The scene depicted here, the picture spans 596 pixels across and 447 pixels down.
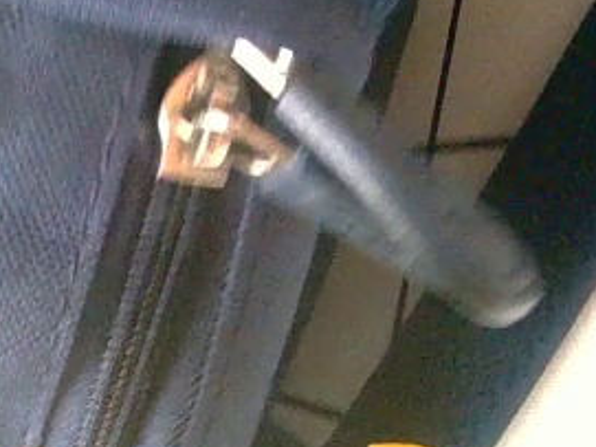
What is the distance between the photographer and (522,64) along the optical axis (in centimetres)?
29.4

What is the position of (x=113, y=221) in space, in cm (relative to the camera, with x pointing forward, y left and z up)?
(9.9, 2.1, 0.0)

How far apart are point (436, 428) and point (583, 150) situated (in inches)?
3.61

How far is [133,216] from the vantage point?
9.9 cm

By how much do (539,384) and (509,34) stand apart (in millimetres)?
118

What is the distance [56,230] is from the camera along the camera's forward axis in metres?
0.099

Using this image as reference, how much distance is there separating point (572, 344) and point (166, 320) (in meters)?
0.177

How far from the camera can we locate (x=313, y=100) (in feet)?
0.299

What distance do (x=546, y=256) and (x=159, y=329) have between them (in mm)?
173

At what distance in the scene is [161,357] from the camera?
0.345ft

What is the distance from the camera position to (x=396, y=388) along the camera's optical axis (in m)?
0.286

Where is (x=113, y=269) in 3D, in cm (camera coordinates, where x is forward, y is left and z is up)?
(10.1, 2.2, -0.5)

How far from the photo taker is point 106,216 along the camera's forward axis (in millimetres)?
99

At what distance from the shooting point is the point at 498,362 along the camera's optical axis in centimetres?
26.0

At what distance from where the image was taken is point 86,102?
9.4cm

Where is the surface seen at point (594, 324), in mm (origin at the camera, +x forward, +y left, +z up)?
(250, -80, -27)

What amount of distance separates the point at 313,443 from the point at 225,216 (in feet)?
0.800
